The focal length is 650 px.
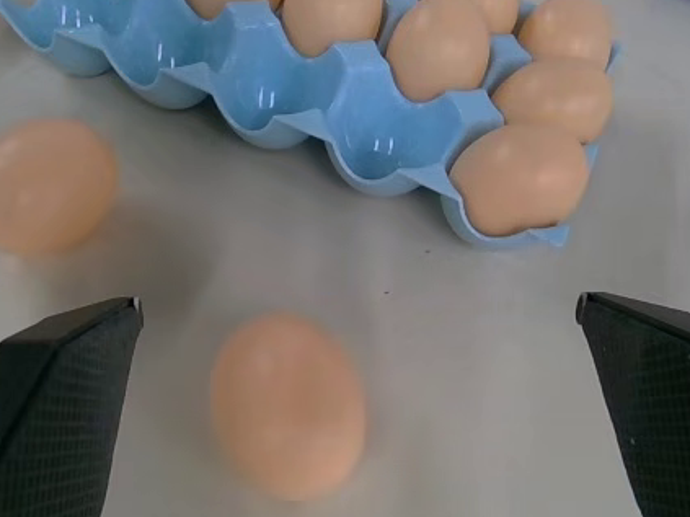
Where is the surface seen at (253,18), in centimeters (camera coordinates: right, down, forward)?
(-3.5, -9.2, 24.7)

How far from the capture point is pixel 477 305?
0.735 feet

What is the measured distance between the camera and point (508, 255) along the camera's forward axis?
0.793 feet

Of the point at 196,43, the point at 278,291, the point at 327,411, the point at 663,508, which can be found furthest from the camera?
the point at 196,43

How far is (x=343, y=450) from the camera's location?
6.15 inches

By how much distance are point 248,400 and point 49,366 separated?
9.0cm

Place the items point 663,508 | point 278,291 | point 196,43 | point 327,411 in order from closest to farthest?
point 663,508 → point 327,411 → point 278,291 → point 196,43

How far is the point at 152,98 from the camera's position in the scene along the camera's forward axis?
0.795ft

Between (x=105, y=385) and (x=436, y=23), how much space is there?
0.208 metres

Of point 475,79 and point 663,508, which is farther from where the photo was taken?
point 475,79

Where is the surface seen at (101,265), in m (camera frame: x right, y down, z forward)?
(-0.079, 0.002, 0.208)

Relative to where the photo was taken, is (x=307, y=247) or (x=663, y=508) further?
(x=307, y=247)

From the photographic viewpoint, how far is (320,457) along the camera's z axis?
0.153 metres

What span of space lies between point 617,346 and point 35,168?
6.57 inches

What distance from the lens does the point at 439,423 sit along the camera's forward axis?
0.190 m

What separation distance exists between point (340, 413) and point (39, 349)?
0.097 metres

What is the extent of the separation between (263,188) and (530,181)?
3.78 inches

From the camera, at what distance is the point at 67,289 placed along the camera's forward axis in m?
0.201

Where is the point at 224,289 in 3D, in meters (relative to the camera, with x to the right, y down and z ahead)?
(-0.039, 0.010, 0.209)

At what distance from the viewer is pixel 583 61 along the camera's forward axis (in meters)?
0.249

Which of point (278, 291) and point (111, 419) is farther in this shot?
point (278, 291)

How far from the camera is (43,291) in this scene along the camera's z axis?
7.87 inches

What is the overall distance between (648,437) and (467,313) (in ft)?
0.452
